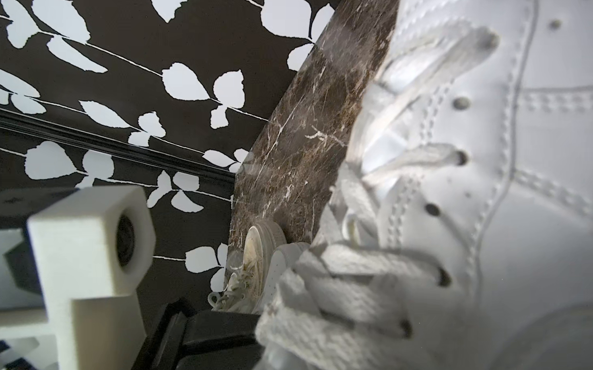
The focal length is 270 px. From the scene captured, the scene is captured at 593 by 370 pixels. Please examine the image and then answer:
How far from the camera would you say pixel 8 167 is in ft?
2.248

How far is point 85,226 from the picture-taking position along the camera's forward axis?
0.261ft

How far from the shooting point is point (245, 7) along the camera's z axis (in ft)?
1.580

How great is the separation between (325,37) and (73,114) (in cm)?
67.1

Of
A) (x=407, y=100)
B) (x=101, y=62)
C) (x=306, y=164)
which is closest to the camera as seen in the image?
(x=407, y=100)

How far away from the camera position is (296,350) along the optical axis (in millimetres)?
61

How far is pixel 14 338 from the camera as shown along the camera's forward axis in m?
0.083

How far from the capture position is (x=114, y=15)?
50.5 centimetres

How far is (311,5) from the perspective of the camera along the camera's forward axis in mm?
474

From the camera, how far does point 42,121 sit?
0.744 metres

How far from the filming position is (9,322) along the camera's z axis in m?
0.082

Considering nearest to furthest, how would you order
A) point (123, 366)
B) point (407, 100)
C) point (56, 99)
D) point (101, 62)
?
point (407, 100)
point (123, 366)
point (101, 62)
point (56, 99)

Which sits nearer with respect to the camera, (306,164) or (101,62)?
(306,164)

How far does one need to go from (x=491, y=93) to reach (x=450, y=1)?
1.16 inches

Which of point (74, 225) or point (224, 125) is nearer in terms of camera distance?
point (74, 225)

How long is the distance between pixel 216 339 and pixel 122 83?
0.675 meters

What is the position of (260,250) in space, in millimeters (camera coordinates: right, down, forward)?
(-52, 92, 404)

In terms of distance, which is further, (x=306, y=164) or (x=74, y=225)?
(x=306, y=164)

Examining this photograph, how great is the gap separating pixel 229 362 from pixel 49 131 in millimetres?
905

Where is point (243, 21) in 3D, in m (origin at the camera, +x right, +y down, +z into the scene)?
(-0.092, -0.268, 0.503)

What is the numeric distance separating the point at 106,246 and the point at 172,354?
0.203ft

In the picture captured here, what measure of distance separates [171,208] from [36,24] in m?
0.459

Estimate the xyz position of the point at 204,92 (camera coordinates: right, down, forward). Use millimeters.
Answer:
(-207, -194, 642)
